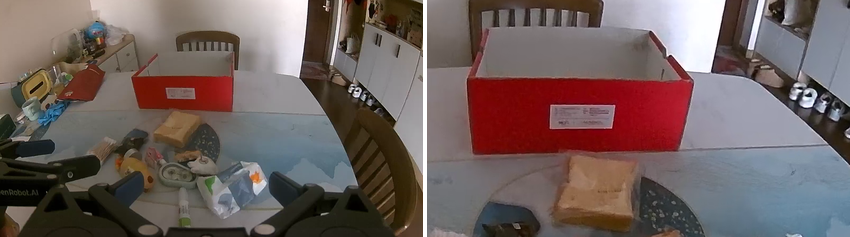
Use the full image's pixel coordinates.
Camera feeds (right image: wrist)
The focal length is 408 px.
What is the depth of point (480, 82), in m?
0.44
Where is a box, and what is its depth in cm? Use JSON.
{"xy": [580, 106], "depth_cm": 48.5}
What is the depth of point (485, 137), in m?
0.48
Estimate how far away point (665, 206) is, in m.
0.47
